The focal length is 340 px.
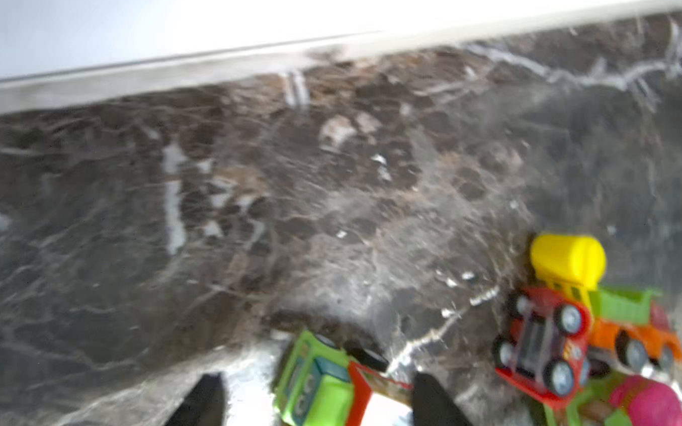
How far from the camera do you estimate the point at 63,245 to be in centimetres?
11.4

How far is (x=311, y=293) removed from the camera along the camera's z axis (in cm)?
14.4

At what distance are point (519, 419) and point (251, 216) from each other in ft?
0.532

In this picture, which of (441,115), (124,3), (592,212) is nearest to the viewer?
(124,3)

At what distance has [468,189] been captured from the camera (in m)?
0.168

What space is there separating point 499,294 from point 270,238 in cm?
11.6

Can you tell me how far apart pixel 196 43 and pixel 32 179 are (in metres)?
0.092

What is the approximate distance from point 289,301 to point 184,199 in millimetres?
56

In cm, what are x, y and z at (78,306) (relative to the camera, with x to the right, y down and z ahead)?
(-9.4, 3.1, 11.6)

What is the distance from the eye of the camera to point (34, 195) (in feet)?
0.364

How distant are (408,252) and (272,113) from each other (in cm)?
8.3

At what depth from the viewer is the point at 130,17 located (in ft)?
0.205

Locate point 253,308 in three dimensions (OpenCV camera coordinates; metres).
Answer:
(-0.036, 0.036, 0.136)

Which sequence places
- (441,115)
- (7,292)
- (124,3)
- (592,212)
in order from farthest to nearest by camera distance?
(592,212) > (441,115) > (7,292) > (124,3)

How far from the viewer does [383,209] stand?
0.504 ft

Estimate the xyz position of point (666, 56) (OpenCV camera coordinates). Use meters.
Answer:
(0.192, -0.087, 0.211)

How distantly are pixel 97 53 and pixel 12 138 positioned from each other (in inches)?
3.23

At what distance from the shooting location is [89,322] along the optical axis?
0.385 ft

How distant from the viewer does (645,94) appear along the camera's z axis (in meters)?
0.205

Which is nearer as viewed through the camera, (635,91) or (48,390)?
(48,390)

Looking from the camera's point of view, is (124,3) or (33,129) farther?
(33,129)

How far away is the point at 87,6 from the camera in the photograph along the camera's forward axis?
0.197ft

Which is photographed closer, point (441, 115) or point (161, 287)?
point (161, 287)
